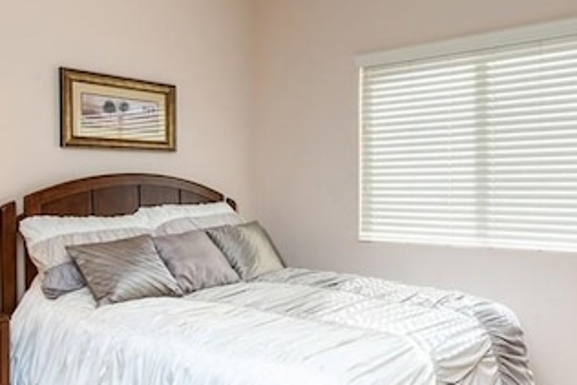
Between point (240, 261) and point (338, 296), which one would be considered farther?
point (240, 261)

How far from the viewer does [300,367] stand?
1.73 m

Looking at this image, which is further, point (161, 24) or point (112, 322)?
point (161, 24)

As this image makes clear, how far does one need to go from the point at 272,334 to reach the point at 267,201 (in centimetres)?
228

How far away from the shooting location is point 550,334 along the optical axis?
114 inches

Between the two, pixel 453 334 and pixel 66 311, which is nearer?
pixel 453 334

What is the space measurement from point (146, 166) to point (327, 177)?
3.85 feet

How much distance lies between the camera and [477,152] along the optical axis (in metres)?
3.18

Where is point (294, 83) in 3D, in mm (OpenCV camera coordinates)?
(60, -779, 4089)

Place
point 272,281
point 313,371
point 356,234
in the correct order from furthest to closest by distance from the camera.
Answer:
point 356,234 > point 272,281 > point 313,371

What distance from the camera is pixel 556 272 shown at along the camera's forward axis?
9.40ft

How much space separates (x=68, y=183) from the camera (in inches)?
127

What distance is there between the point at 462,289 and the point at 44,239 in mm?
2244

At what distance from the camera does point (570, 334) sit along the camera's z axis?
111 inches

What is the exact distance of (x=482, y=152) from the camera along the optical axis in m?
3.16

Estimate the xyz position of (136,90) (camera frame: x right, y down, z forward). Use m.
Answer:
(-0.91, -0.62, 3.57)

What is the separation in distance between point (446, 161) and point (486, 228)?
1.54 feet

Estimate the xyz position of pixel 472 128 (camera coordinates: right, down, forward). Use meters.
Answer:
(1.07, -0.37, 3.20)

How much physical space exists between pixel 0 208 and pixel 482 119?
2588 millimetres

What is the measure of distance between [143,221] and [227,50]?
1.50 meters

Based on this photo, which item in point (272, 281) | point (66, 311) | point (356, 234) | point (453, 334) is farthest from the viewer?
point (356, 234)

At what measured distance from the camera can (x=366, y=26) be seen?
3.67 m

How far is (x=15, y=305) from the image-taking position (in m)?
3.01
